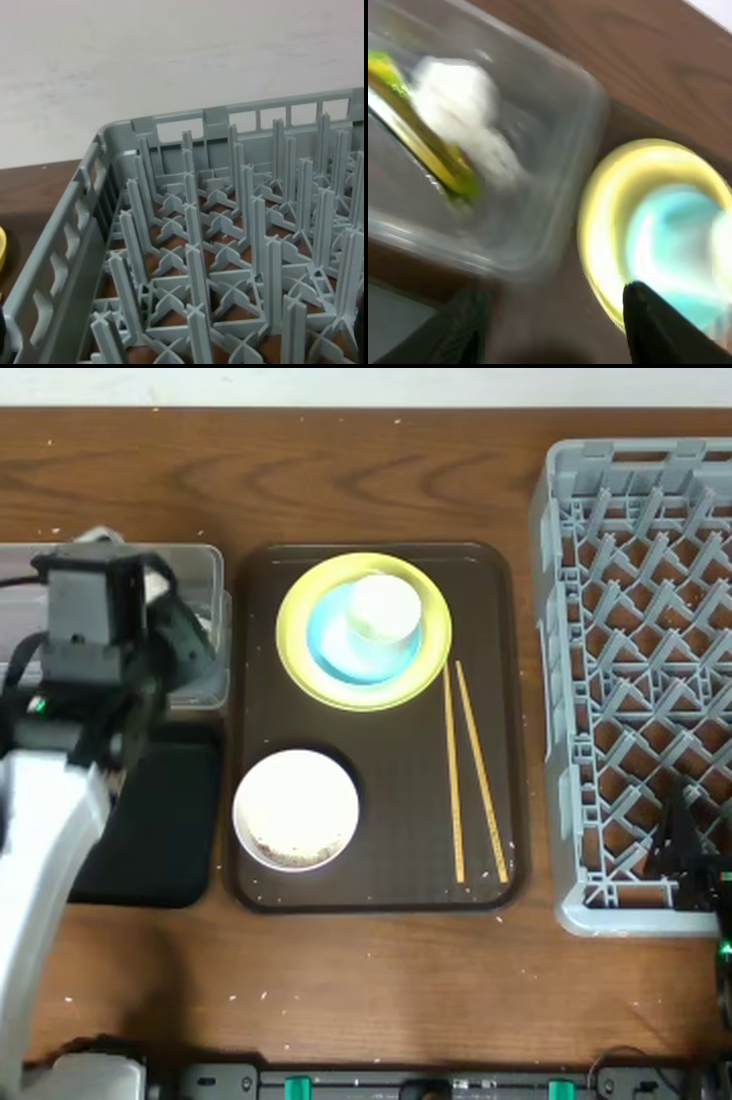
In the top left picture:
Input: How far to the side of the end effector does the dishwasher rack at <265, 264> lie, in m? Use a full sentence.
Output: In the left-right direction, the dishwasher rack at <265, 264> is displaced from the claw by 0.064 meters to the right.
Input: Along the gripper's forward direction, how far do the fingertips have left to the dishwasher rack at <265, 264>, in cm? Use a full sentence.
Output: The forward distance from the fingertips along the gripper's axis to the dishwasher rack at <265, 264> is 13.6 centimeters.
